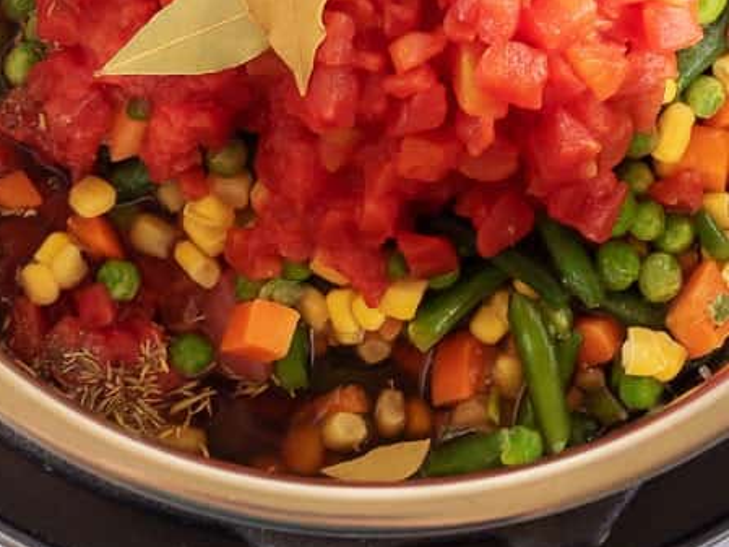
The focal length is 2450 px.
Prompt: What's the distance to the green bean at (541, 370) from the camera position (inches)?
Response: Approximately 20.7 in.

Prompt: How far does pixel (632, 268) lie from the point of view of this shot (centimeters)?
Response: Maybe 52.8 cm.

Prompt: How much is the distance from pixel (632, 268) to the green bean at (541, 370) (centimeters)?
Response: About 3.0 cm.

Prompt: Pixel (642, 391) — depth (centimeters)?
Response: Looks like 52.5 cm.

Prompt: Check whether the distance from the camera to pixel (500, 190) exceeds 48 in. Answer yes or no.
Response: no

